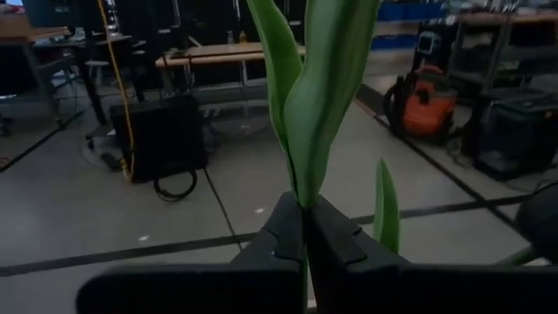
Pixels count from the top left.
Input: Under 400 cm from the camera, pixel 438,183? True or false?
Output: True
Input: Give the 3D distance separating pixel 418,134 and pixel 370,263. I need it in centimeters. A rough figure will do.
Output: 302
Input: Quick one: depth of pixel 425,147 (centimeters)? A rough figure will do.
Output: 265
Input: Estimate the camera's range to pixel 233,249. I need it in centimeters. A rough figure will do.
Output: 162
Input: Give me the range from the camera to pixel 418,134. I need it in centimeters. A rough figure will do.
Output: 276
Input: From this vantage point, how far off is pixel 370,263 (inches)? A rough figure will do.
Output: 2
